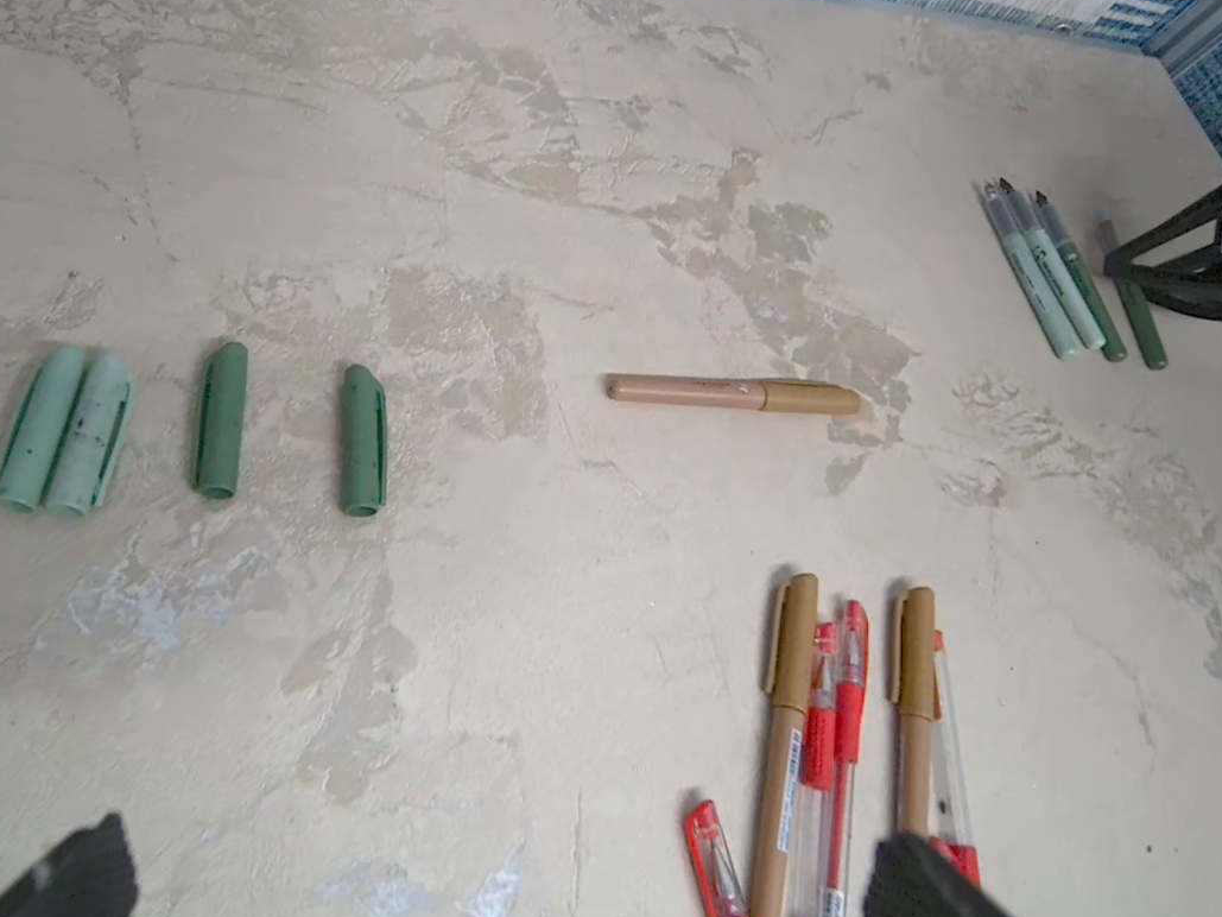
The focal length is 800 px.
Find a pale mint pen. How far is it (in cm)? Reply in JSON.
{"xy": [996, 213], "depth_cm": 52.8}
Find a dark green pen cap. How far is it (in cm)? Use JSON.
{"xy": [228, 366], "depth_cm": 30.9}
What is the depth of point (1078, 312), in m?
0.507
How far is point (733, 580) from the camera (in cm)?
35.3
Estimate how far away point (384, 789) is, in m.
0.276
